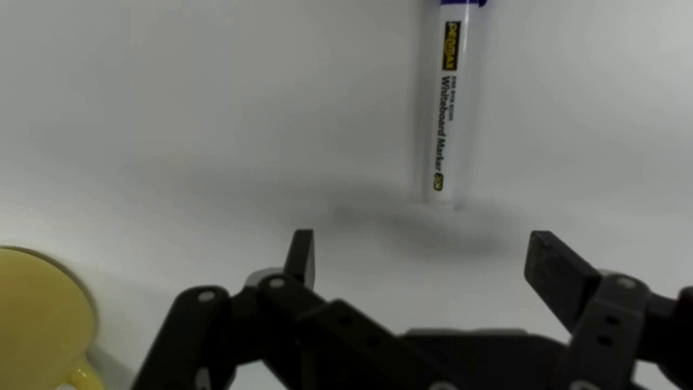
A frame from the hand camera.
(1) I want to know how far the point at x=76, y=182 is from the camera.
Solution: 20.3 cm.
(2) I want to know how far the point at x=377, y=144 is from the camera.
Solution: 19.8 cm.
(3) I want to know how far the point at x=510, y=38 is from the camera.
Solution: 18.0 cm.
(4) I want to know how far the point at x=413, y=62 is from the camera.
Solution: 18.3 cm.
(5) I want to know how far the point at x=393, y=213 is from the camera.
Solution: 21.4 cm.
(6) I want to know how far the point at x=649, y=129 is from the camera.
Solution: 19.7 cm.
